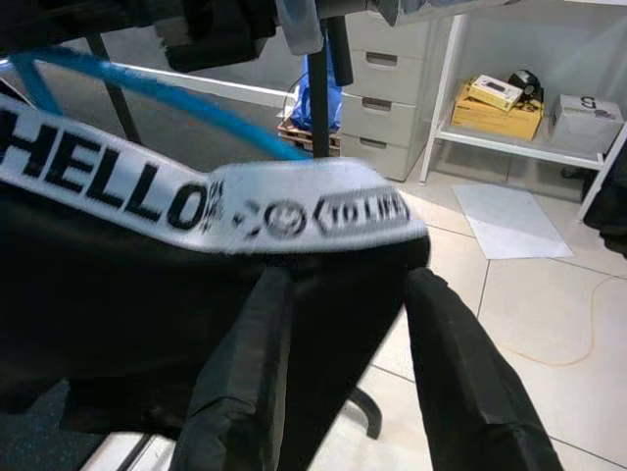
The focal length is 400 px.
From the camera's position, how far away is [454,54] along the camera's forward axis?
4.155 feet

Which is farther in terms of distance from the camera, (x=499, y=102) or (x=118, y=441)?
(x=499, y=102)

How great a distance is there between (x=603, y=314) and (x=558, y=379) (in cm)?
24.6

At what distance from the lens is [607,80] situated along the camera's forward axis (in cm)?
133.9

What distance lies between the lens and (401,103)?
1.303 meters

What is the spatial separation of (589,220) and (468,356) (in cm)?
151.5

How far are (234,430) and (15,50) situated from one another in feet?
0.556

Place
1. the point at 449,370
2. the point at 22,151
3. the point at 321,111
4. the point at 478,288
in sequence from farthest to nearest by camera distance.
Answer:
the point at 478,288 > the point at 321,111 > the point at 22,151 > the point at 449,370

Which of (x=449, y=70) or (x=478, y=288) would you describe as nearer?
(x=478, y=288)

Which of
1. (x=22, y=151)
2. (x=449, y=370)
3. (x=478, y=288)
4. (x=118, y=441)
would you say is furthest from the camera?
(x=478, y=288)

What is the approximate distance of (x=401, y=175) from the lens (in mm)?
1442

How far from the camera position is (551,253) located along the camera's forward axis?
1.178 metres

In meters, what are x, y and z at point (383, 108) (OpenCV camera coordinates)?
(0.223, -0.430, 1.350)

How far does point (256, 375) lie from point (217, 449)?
0.012 metres

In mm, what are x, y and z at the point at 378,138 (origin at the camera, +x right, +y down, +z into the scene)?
(213, -337, 1399)

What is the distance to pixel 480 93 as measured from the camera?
1.358m

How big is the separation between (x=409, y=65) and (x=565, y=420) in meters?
1.035

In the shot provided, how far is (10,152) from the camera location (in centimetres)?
14.4

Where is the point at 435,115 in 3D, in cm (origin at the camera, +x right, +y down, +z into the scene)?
(39.6, -40.2, 133.6)

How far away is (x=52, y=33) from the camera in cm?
15.1

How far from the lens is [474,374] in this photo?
0.065 m

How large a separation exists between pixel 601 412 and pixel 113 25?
107.0cm

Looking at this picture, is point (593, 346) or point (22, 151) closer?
point (22, 151)
